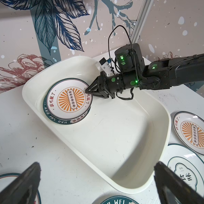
The camera is separated from the bottom lettered plate at [61, 121] by 15.8 in.
To grasp the bottom lettered plate at [61, 121], the jaws have to slide left.
